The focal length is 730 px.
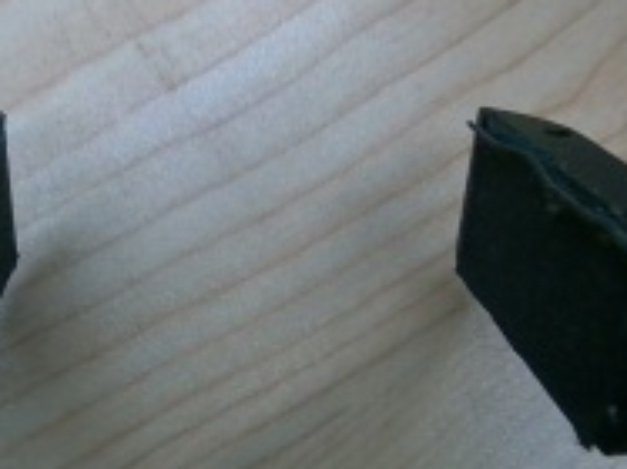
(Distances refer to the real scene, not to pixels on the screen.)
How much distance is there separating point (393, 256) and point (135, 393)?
43mm

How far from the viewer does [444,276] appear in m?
0.114

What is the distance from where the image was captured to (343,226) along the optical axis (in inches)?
4.48

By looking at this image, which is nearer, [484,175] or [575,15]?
[484,175]

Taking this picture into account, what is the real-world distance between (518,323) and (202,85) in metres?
0.061

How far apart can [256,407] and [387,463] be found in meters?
0.019

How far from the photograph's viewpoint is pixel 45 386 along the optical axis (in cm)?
9.9

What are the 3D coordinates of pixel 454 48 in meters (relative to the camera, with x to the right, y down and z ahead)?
(0.023, -0.032, 0.127)

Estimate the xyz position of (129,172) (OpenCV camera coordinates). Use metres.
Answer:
(-0.029, -0.010, 0.111)

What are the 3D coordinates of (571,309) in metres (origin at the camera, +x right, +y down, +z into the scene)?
(0.026, 0.008, 0.081)

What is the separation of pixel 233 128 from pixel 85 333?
40 mm

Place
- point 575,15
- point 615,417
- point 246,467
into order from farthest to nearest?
point 575,15 → point 246,467 → point 615,417

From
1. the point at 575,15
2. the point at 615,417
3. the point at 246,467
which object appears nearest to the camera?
the point at 615,417

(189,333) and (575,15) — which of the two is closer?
(189,333)

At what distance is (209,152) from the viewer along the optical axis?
0.114 m

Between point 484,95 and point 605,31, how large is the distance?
0.085 ft

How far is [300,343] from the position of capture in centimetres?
10.7

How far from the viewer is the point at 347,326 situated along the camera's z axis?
0.109 meters

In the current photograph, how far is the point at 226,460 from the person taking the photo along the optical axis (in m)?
0.101

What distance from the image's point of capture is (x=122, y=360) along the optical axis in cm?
10.2

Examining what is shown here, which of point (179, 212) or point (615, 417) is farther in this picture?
point (179, 212)

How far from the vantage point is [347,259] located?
0.368ft

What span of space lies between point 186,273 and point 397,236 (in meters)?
0.033
